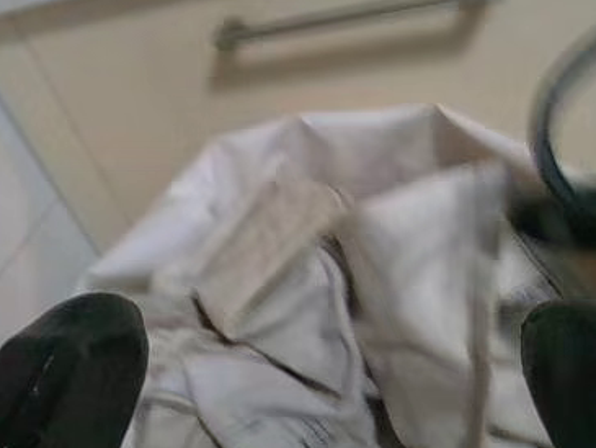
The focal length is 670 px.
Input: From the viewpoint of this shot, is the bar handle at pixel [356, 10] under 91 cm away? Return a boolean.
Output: True
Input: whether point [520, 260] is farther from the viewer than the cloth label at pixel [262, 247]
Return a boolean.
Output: False
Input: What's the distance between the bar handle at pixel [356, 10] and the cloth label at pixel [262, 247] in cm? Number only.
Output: 15.8
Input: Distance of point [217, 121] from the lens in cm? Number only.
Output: 51.9
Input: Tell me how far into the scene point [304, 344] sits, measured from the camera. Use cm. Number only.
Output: 36.8
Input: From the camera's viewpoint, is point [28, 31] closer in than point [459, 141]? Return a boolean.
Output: False
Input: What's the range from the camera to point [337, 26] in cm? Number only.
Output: 43.7
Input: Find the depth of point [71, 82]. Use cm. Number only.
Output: 53.6
